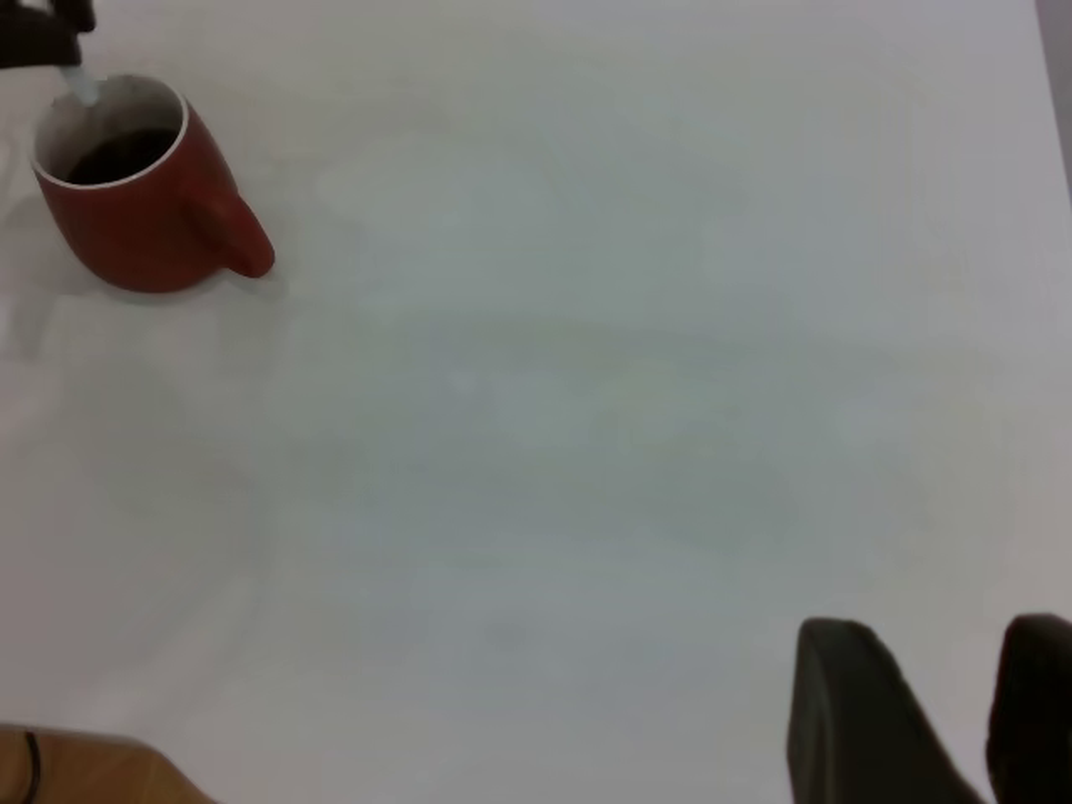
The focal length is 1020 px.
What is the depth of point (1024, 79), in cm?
65.0
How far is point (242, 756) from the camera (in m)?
0.456
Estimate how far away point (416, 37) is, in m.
0.676
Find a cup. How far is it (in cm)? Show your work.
Position in the image: (144, 220)
Opposite edges: (65, 238), (221, 153)
Span in the image = √((221 − 65)² + (238 − 153)²) = 178 px
True span ≈ 9.3 cm
Distance = focal length × true span / span in the image = 1020 × 9.3 / 178 = 53.3 cm
